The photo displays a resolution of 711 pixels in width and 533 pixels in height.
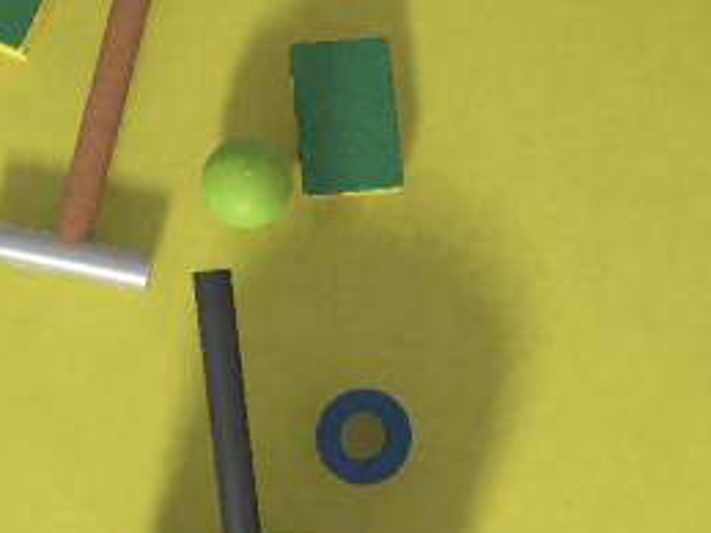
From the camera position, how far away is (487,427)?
84.6 cm

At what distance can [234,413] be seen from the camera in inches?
27.76

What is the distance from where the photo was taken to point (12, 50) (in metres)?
0.826

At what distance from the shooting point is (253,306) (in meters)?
0.842

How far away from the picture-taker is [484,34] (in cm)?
87.7

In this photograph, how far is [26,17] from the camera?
0.816m

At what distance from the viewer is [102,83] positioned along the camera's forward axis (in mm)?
825

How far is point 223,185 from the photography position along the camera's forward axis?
79.7cm
